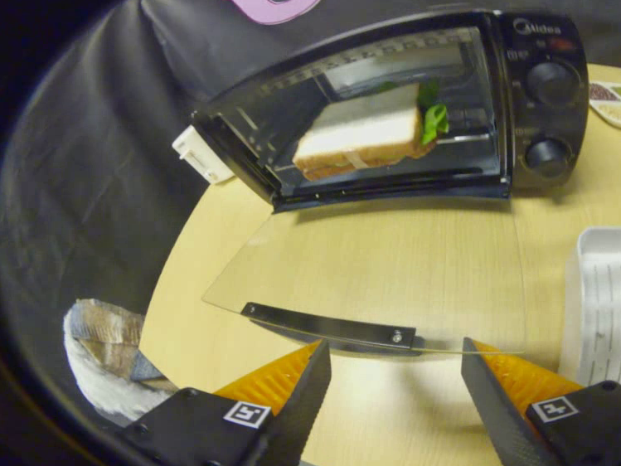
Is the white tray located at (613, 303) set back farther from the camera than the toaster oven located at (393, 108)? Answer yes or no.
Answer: No.
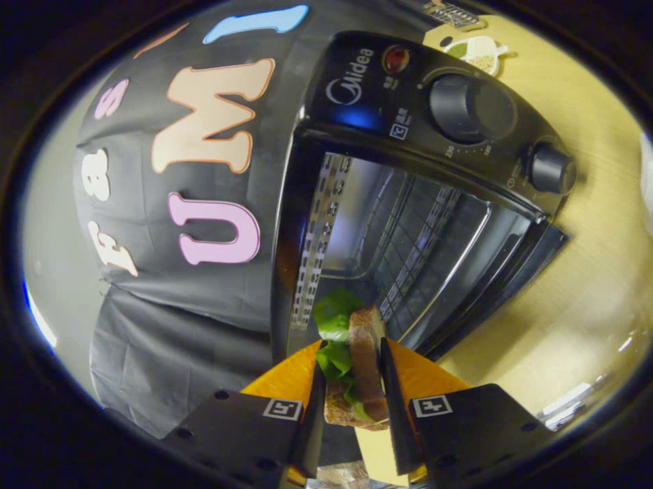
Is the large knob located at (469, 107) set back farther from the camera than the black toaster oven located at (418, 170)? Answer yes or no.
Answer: No.
